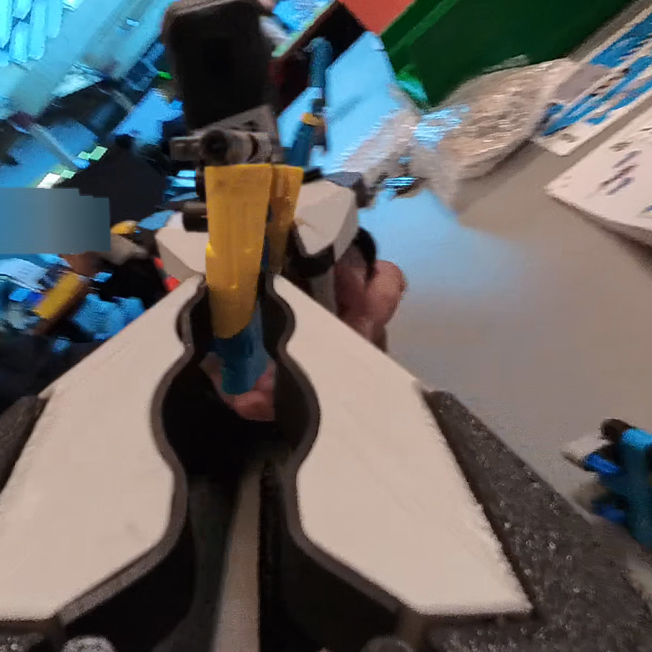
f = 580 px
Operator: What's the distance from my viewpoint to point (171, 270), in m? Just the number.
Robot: 0.181
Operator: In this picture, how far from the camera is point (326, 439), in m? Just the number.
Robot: 0.086
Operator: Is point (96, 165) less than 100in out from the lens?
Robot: Yep
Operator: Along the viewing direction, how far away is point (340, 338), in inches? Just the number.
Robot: 4.3
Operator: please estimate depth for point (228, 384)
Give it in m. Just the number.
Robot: 0.152
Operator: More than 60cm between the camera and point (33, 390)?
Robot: Nope
